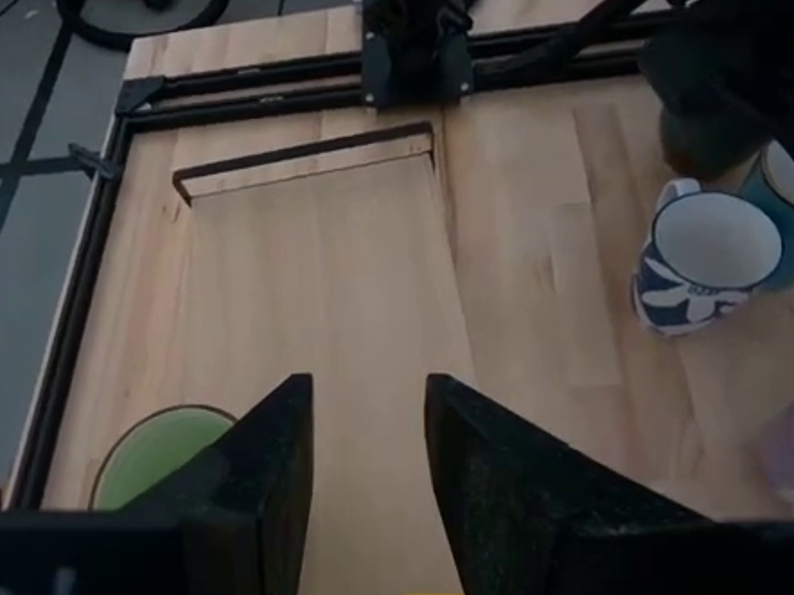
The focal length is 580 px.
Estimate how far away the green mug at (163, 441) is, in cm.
27.0
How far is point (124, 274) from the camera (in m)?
0.647
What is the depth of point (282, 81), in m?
0.733
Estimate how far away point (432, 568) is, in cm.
33.6
